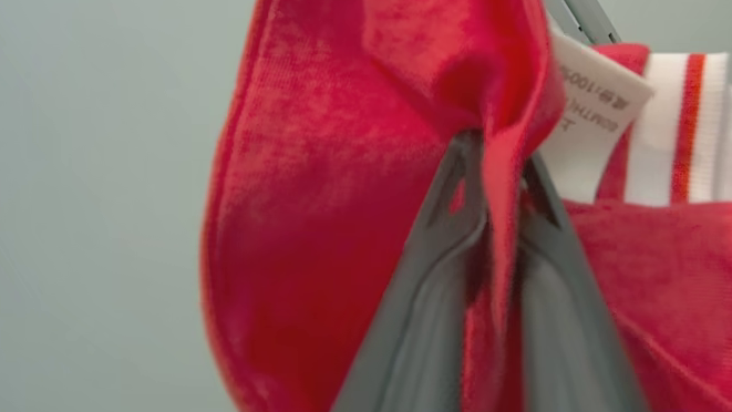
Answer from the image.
Operator: Which sits further from the lens, the spot at pixel (687, 30) or the spot at pixel (202, 166)?
Robot: The spot at pixel (687, 30)
Operator: How far does the spot at pixel (203, 55) sit from the spot at pixel (14, 123), in m?
Robot: Approximately 0.161 metres
Operator: Depth estimate for the spot at pixel (203, 55), please. Measure in m.
Robot: Approximately 0.542 metres
Operator: am i right that the spot at pixel (153, 353) is further from camera than the spot at pixel (711, 1)
(Y/N)
Robot: N
